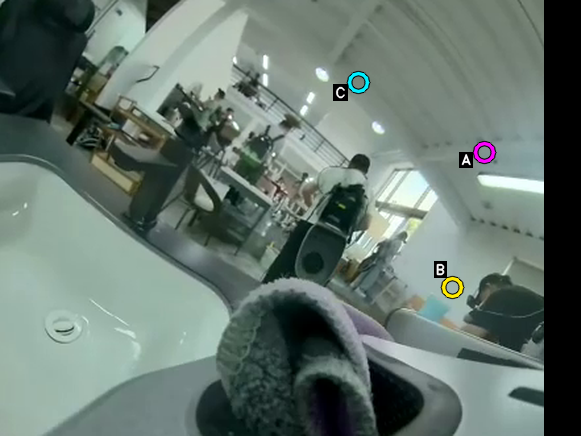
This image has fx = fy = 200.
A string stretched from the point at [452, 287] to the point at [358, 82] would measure three hundred seventy-six centimetres.
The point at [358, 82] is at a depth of two hundred thirty centimetres.
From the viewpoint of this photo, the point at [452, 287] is two hundred fifty-one centimetres away.
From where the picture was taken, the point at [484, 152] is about one hundred forty-six centimetres away.
